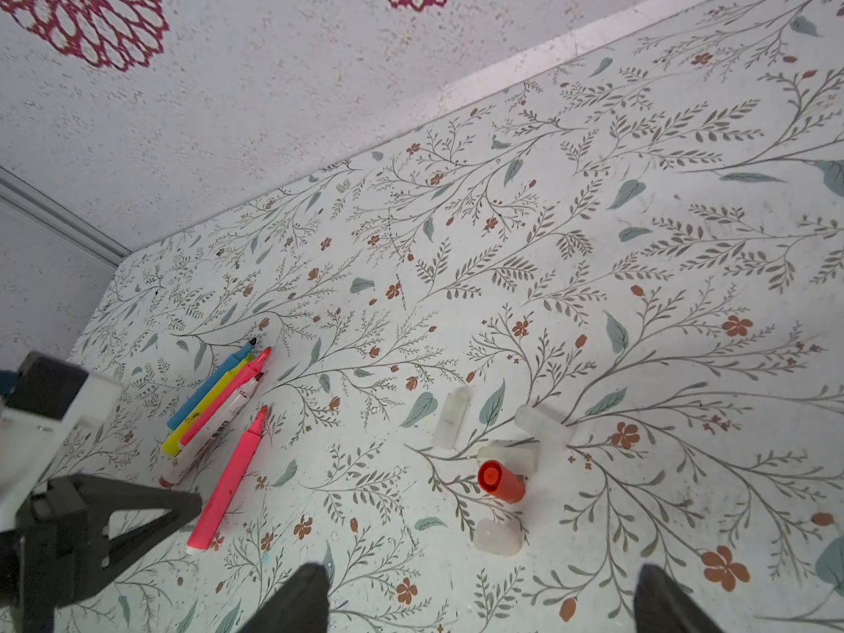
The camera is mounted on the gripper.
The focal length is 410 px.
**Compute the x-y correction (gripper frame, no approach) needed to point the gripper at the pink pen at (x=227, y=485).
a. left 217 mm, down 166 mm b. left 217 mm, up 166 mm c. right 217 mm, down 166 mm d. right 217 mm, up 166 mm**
a. left 217 mm, down 166 mm

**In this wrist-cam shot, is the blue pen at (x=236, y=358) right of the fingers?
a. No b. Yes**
a. No

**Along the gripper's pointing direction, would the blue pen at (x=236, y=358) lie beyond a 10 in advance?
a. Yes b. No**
a. Yes

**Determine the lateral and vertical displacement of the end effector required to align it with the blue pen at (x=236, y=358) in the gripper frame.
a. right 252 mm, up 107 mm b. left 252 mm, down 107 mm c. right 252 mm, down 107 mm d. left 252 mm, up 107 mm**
b. left 252 mm, down 107 mm

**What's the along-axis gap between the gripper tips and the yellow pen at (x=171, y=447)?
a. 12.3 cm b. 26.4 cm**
b. 26.4 cm

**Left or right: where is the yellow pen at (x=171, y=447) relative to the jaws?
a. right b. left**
b. left

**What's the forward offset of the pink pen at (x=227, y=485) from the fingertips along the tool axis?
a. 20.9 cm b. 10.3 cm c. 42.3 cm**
a. 20.9 cm

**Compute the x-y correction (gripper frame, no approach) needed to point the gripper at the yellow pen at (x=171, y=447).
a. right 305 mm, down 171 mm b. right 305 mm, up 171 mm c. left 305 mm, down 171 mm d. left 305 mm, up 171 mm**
c. left 305 mm, down 171 mm

